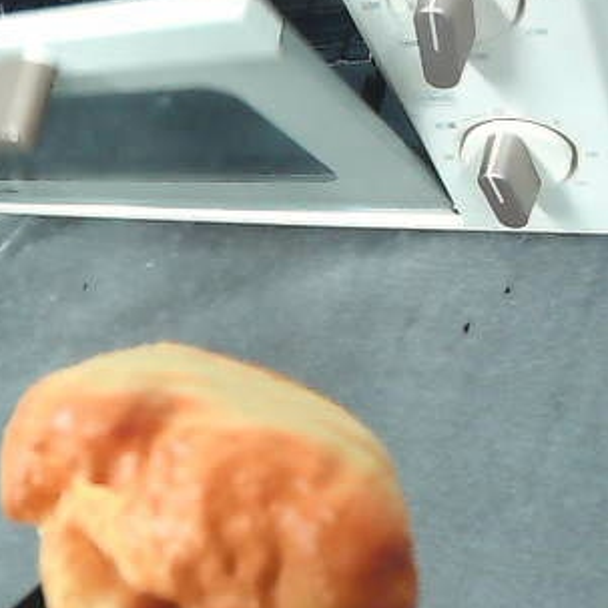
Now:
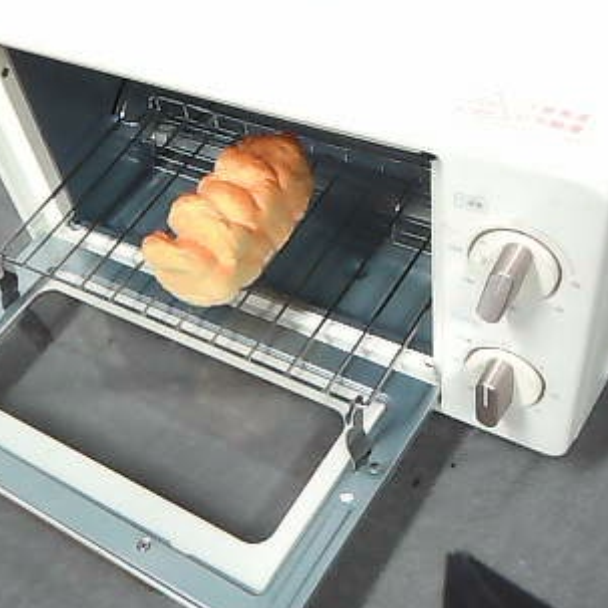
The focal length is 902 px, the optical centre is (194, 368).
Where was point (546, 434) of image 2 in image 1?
[606, 208]
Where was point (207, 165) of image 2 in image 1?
hidden
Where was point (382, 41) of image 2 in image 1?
out of view
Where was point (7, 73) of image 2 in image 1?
out of view
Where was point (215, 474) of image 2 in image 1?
hidden
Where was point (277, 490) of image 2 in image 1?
hidden
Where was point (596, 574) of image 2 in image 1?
out of view
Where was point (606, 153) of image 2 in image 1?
out of view
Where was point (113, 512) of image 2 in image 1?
hidden
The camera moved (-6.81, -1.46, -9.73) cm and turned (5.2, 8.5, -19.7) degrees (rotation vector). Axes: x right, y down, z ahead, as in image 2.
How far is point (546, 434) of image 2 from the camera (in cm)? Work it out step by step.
Match in image 1: (606, 208)
Lens distortion: small
With the camera's turn undone = (606, 208) rotated by (-5.2, -8.5, 19.7) degrees = (468, 413)
Shift in x = 468 − 546 = -78 px
Pixels from centre = 468 − 194 = 274 px
Depth = (focal length × move right − pixels from centre × move ahead) ÷ shift = (902 × (-6.81) − 274 × (-9.73)) ÷ (-78) = (-6142.62 − (-2666.02)) ÷ (-78) = -3476.6 ÷ (-78) = 44.6 cm
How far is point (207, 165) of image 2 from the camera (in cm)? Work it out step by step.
Match in image 1: hidden, so can't triangulate
Depth ≈ 61.2 cm
